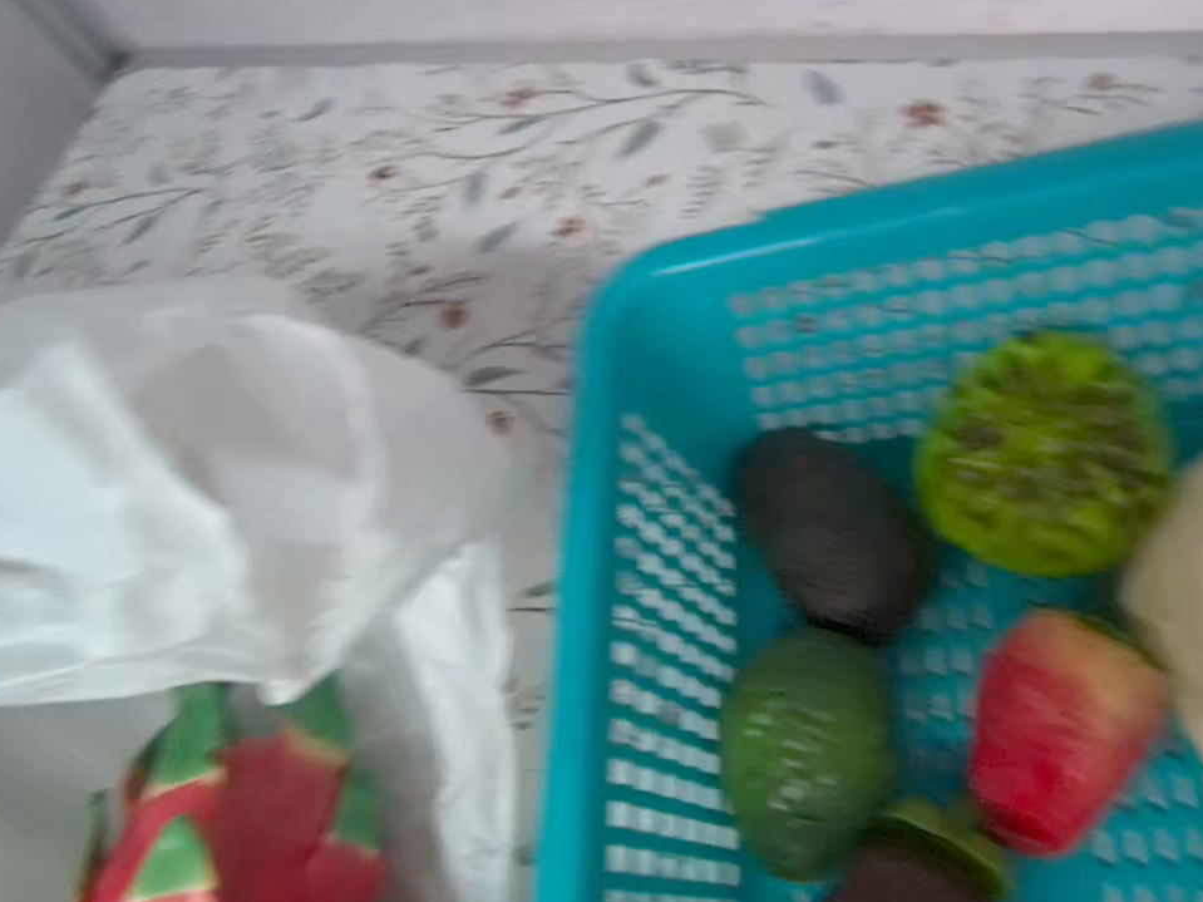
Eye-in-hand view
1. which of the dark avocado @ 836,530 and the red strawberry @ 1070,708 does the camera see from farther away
Probably the dark avocado.
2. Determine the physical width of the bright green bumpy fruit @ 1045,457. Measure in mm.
Roughly 71 mm.
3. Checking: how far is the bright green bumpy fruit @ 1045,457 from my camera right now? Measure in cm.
It's about 26.2 cm away.
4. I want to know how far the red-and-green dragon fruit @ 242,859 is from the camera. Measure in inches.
Close to 10.3 in.
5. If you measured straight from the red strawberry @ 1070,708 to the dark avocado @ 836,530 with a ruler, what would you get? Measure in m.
Just about 0.089 m.
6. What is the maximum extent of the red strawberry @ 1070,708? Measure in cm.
I make the red strawberry @ 1070,708 about 6.8 cm.
